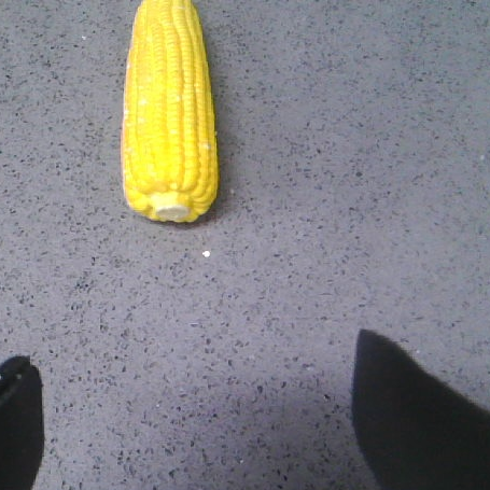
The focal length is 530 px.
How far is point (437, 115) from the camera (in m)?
0.327
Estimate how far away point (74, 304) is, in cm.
27.3
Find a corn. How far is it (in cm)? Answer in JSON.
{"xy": [168, 124], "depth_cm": 27.2}
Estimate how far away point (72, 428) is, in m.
0.244
